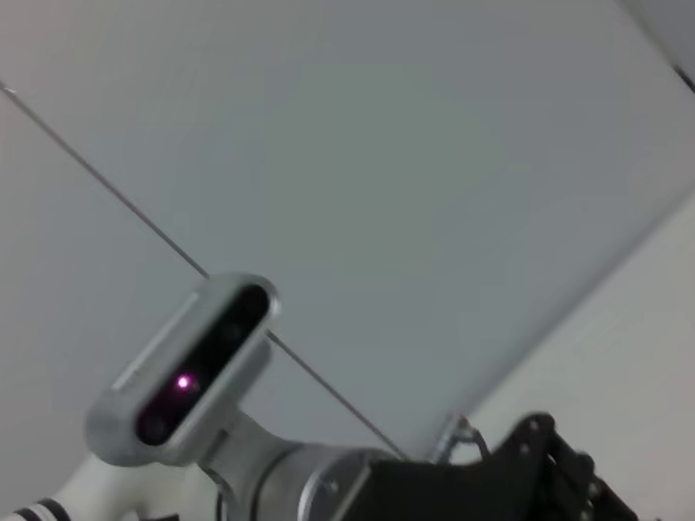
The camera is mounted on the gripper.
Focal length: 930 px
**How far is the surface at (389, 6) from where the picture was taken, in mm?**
About 705 millimetres

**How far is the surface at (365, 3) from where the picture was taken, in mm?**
About 700 millimetres

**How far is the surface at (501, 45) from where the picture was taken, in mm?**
About 732 millimetres

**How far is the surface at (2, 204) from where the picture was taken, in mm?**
About 659 millimetres

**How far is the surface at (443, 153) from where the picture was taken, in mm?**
About 734 millimetres

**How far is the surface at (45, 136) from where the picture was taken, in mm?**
About 658 millimetres

